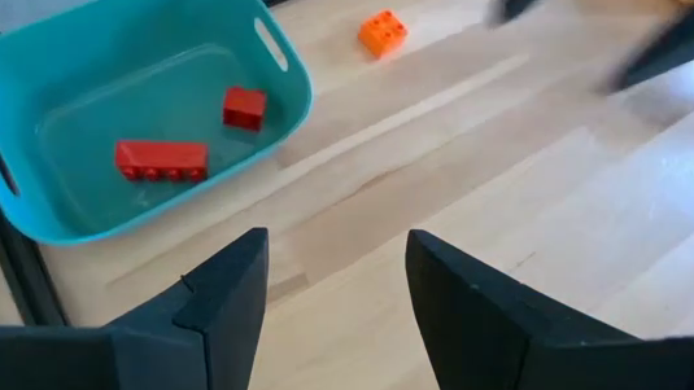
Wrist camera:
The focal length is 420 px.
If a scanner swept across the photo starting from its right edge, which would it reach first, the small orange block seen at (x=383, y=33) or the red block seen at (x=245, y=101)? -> The small orange block.
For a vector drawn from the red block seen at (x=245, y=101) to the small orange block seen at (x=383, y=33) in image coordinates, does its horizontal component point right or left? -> Right.
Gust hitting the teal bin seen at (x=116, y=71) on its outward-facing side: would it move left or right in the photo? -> Right.
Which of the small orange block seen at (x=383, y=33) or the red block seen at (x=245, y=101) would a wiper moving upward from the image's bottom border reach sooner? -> The red block.
